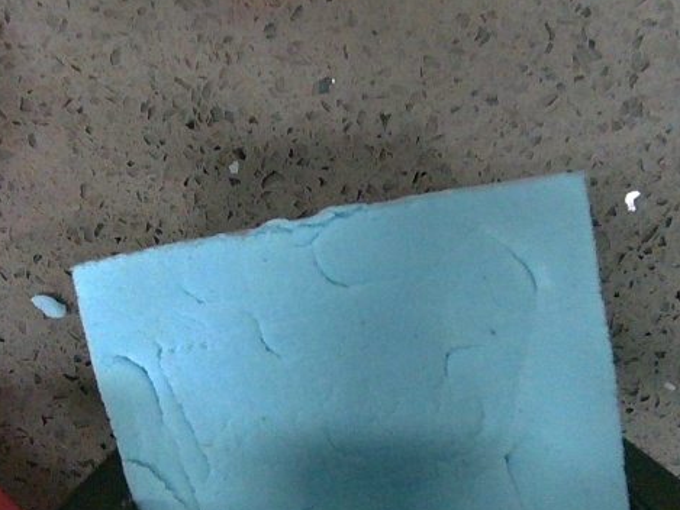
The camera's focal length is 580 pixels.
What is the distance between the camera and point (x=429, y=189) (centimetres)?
12.5 cm
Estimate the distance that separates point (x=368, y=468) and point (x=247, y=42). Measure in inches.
3.6 in
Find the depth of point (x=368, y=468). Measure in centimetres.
6.4 cm
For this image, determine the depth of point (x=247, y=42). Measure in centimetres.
12.1 cm
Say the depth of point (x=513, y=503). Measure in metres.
0.065 m
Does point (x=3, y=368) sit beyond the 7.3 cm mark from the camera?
Yes
